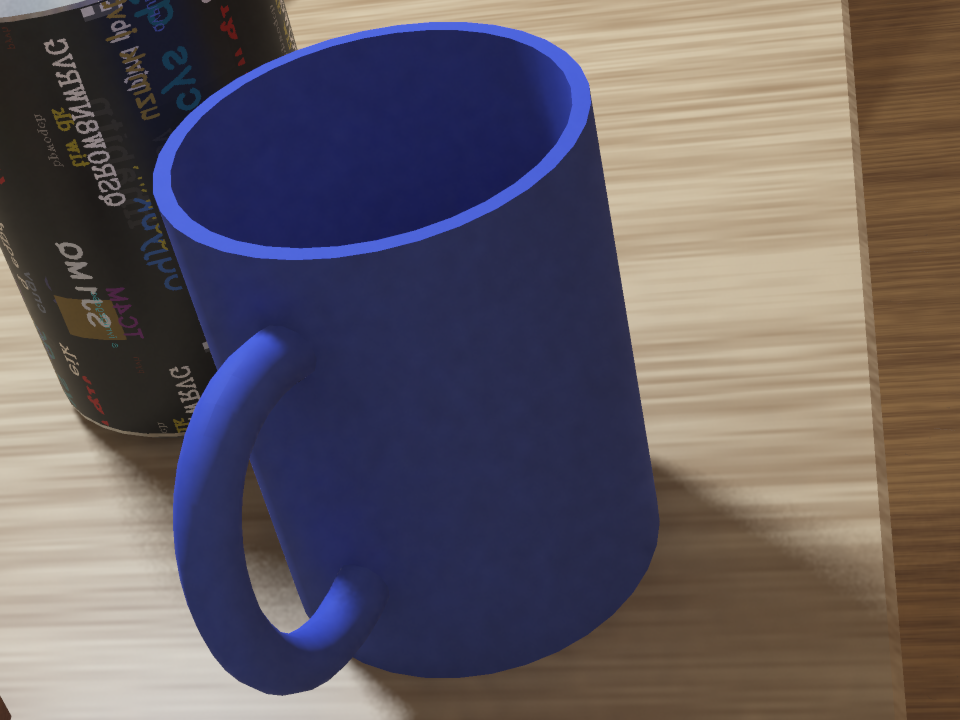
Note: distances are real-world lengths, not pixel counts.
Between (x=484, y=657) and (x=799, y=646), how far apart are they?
5.5 cm

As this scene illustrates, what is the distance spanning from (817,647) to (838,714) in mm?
15

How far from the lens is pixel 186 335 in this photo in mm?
344

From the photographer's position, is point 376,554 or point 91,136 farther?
point 91,136

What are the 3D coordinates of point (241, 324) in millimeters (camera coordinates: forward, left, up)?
(257, 37, 6)

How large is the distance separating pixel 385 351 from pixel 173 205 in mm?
43

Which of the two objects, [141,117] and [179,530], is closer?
[179,530]

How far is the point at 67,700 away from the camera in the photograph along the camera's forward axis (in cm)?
31.0

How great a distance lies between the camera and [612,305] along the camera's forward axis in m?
0.28

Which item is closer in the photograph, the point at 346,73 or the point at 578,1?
the point at 346,73

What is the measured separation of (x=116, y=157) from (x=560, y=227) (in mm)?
106

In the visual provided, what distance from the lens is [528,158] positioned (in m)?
0.30

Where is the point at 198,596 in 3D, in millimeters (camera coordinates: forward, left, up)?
(241, 41, -35)

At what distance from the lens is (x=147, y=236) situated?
0.33 meters

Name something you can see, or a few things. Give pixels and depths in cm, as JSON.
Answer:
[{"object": "mug", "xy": [407, 357], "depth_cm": 25.2}]

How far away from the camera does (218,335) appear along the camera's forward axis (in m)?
0.27

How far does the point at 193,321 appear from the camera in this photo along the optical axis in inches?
13.48

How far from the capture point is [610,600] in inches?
11.78
